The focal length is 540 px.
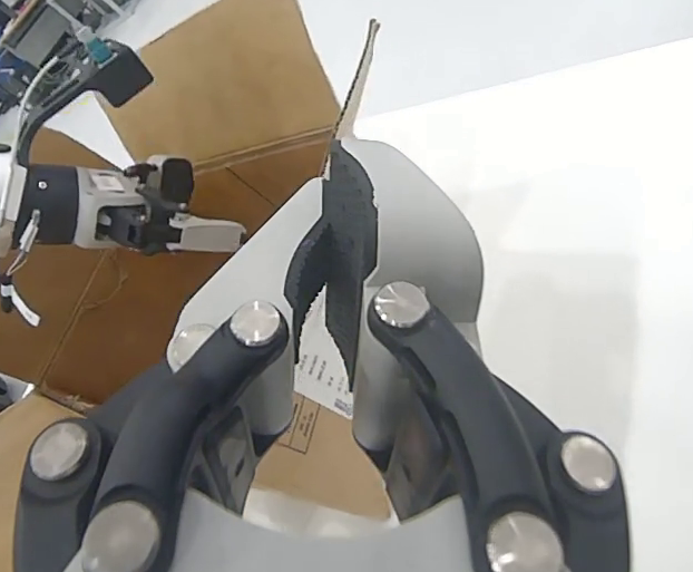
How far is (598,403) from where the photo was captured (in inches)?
14.06

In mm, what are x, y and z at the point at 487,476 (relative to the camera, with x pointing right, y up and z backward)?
(17, -23, -70)

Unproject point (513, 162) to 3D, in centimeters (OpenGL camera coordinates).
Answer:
(15.0, 11.2, -47.8)

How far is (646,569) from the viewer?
30.9 cm

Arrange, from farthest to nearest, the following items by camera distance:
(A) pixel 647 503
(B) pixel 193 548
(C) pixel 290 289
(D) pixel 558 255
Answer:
(D) pixel 558 255, (A) pixel 647 503, (C) pixel 290 289, (B) pixel 193 548

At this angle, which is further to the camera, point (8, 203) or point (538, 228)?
point (538, 228)

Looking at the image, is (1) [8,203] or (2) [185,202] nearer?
(1) [8,203]

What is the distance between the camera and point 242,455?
9.0 centimetres

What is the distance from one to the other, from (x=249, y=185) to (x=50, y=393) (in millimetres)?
266

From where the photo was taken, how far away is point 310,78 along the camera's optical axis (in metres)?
0.361

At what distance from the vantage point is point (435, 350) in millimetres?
84

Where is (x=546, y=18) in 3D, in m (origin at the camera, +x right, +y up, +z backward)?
(0.566, 0.751, -1.404)

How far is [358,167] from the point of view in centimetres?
10.9

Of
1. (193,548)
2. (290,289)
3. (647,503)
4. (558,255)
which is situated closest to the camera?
(193,548)

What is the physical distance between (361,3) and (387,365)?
2.323 metres

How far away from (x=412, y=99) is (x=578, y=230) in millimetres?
1310

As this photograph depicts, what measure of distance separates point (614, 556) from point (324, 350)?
0.290 metres

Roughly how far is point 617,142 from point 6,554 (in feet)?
1.649

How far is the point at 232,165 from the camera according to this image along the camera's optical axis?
47.4 centimetres

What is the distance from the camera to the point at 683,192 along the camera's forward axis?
1.215ft

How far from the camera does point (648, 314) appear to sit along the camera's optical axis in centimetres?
35.7

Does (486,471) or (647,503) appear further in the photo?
(647,503)

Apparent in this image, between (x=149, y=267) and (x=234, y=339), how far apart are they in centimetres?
54.3
